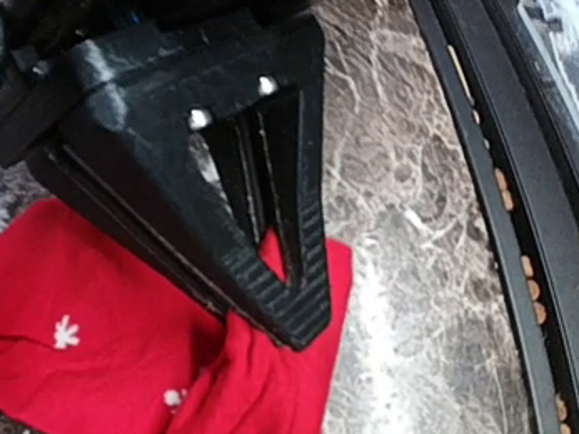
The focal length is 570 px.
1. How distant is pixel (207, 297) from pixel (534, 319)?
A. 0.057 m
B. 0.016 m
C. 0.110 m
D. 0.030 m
C
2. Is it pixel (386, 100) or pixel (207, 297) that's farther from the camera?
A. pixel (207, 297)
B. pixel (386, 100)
B
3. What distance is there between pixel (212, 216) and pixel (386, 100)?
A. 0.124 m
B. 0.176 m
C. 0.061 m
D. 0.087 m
A
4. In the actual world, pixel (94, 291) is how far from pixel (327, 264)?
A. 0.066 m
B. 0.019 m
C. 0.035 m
A
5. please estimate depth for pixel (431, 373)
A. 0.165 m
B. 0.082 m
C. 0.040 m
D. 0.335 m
A
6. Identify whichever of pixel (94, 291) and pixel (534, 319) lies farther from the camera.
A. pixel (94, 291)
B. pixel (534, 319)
B
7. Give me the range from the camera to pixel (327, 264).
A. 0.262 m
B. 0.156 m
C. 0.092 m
B
